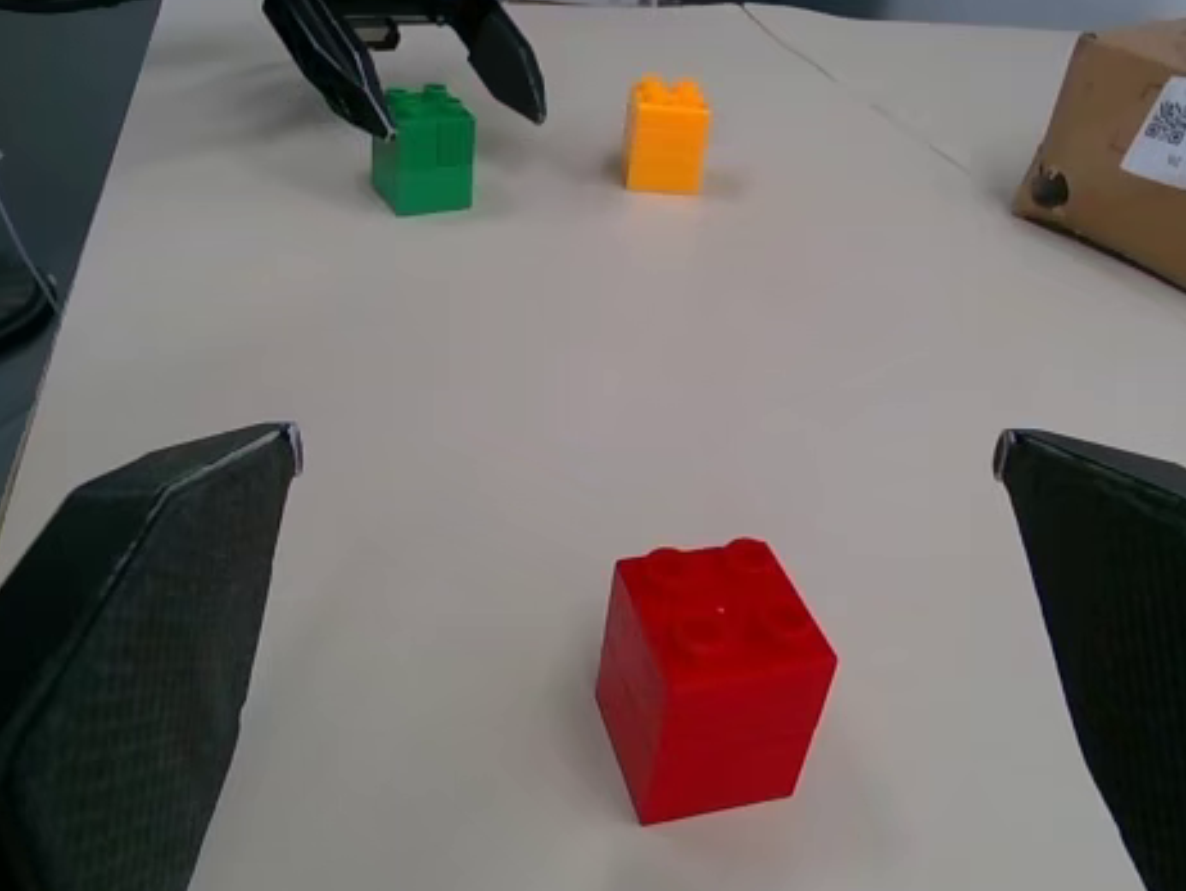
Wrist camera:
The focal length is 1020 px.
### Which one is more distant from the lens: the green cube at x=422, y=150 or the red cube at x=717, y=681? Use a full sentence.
Looking at the green cube at x=422, y=150 and the red cube at x=717, y=681, the one further back is the green cube.

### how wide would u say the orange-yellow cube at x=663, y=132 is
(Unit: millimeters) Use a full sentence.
The breadth of the orange-yellow cube at x=663, y=132 is about 33 mm.

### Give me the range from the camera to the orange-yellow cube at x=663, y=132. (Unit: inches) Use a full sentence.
From the viewpoint of this photo, the orange-yellow cube at x=663, y=132 is 15.9 in away.

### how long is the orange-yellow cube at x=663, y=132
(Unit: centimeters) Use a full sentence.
The overall length of the orange-yellow cube at x=663, y=132 works out to 4.7 cm.

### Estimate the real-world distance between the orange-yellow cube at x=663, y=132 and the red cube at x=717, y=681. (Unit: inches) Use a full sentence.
distance from the orange-yellow cube at x=663, y=132 to the red cube at x=717, y=681 is roughly 11.3 in

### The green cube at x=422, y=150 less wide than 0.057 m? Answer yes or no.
Yes.

